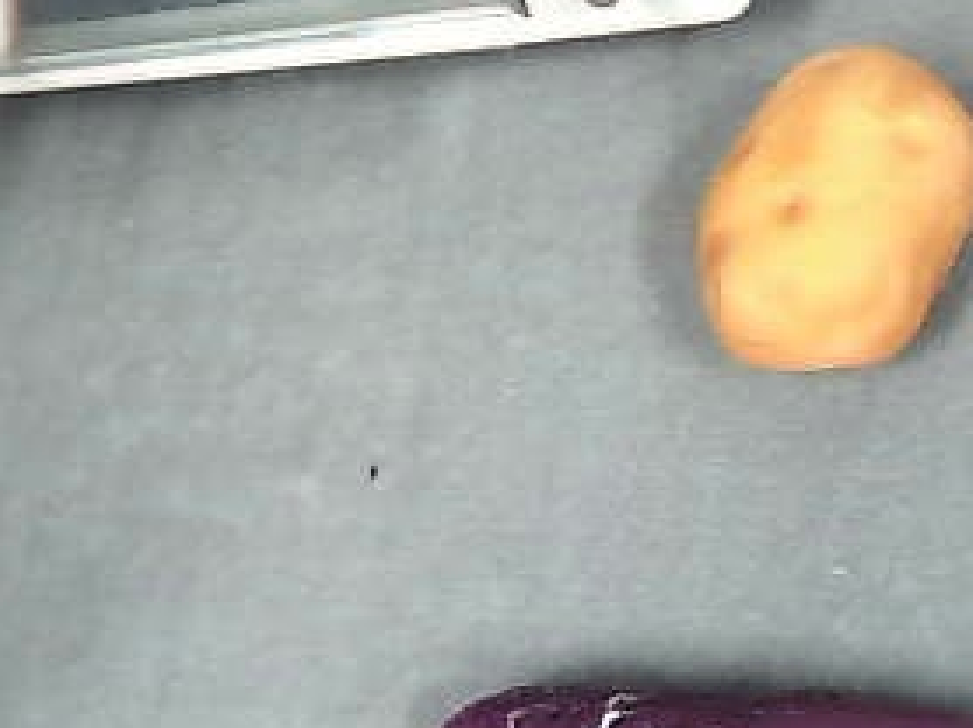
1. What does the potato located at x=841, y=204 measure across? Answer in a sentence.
To fit around the potato located at x=841, y=204, the fingers should spread 0.063 m.
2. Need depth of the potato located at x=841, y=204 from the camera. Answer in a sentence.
Seen from the camera, the potato located at x=841, y=204 lies at a depth of 0.395 m.
